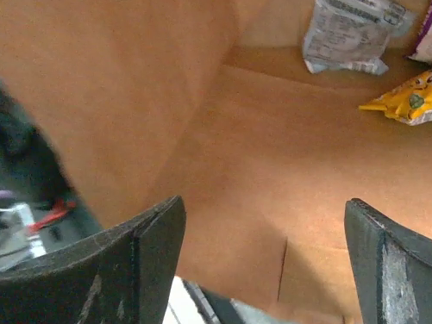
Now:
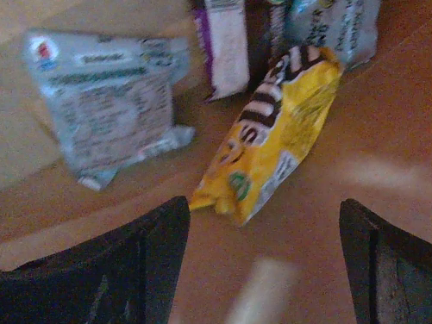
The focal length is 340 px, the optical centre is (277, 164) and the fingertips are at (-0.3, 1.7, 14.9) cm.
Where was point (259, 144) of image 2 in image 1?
out of view
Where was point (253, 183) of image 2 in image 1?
[424, 105]
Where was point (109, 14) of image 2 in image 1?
out of view
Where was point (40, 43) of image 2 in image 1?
out of view
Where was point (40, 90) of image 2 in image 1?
[315, 0]
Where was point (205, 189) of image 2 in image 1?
[383, 100]
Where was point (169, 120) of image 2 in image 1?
[380, 54]
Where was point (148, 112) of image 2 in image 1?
[368, 44]
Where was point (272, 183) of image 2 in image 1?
[430, 114]
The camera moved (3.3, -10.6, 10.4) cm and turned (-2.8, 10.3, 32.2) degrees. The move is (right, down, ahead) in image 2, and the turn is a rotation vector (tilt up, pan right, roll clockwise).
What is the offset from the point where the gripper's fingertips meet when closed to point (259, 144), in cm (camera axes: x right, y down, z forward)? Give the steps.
In image 1: out of view, so can't triangulate
Estimated depth ~ 16.7 cm
Right of the camera = (x - centre x) * depth / focal length = (259 - 277) * 16.7 / 340 = -0.9 cm
Down from the camera = (y - centre y) * depth / focal length = (144 - 164) * 16.7 / 340 = -1.0 cm
From the fingertips = (right, down, depth) - fingertips = (-0.9, -1.0, 16.7) - (-0.3, 1.7, 14.9) = (-0.6, -2.7, 1.8) cm
Would closing now pinch that exact spot? no
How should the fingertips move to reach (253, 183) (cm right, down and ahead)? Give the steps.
In image 1: (424, 105)
Lens distortion: small
With the camera's turn undone = (424, 105) rotated by (2.8, -10.3, -32.2) degrees = (305, 41)
Shift in y = 41 - 183 = -142 px
Pixels from centre = 41 - 164 = -123 px
Depth = (focal length * move down - pixels from centre * move ahead) / shift = (340 * (-10.6) - (-123) * 10.4) / (-142) = (-3604 - (-1279.2)) / (-142) = -2324.8 / (-142) = 16.4 cm
Right of the camera = (x - centre x) * depth / focal length = (253 - 277) * 16.4 / 340 = -1.2 cm
Down from the camera = (y - centre y) * depth / focal length = (183 - 164) * 16.4 / 340 = 0.9 cm
From the fingertips = (right, down, depth) - fingertips = (-1.2, 0.9, 16.4) - (-0.3, 1.7, 14.9) = (-0.9, -0.8, 1.5) cm
Would closing now pinch that exact spot? maybe
